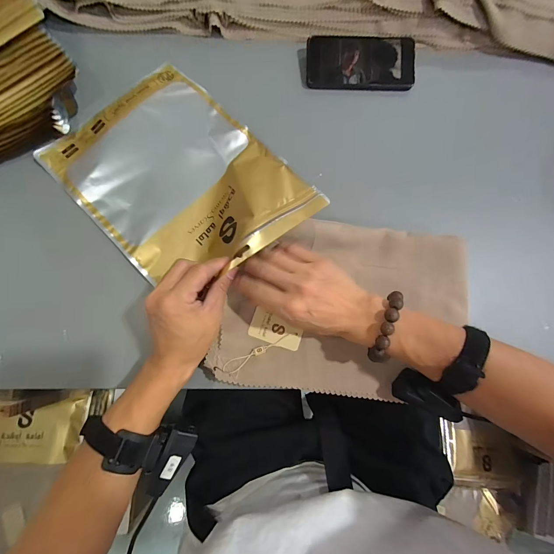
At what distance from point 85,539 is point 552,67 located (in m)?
0.849

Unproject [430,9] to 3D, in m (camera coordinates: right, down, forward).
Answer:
(0.231, -0.403, 0.433)

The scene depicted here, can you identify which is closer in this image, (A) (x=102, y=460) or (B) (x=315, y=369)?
(A) (x=102, y=460)

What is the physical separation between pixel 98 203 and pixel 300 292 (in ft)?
1.043

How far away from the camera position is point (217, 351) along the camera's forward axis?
0.343 m

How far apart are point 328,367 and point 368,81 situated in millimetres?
429

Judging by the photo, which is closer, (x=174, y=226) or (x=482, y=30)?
(x=174, y=226)

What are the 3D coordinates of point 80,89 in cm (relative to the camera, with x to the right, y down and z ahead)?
(-29.8, -28.4, 43.7)

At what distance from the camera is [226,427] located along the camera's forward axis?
16.33 inches

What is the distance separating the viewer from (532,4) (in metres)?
0.419

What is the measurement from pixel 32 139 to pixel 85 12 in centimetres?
22.2

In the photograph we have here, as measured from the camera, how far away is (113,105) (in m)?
0.432

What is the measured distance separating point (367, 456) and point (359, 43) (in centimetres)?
61.2

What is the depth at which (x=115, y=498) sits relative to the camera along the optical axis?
0.269 metres

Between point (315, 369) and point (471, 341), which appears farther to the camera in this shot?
point (315, 369)

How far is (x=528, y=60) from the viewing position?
462 millimetres

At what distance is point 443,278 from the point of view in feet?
1.189

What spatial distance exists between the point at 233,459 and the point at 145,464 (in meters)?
0.152

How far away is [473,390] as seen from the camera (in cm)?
26.7

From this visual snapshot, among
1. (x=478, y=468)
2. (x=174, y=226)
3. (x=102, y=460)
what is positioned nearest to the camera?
(x=102, y=460)

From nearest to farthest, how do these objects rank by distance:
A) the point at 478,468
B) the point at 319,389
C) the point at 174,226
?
the point at 319,389 → the point at 174,226 → the point at 478,468

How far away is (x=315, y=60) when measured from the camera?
0.440 metres

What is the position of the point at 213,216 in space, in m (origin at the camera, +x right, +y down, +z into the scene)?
(-0.088, -0.084, 0.400)
